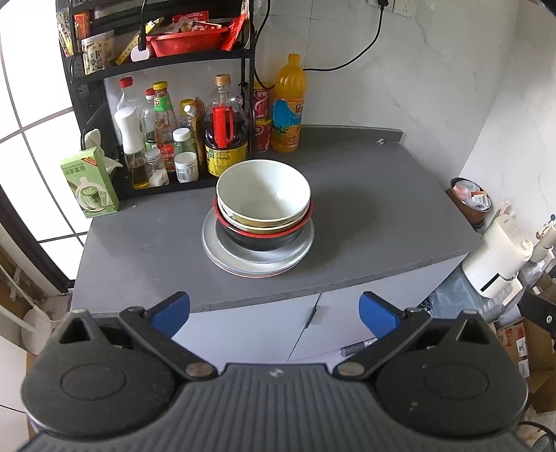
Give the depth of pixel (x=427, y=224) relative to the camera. 577mm, roughly.
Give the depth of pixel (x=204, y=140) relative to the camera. Estimated at 565mm.
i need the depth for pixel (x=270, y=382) Depth: 54mm.
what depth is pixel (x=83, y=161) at 405mm, roughly.
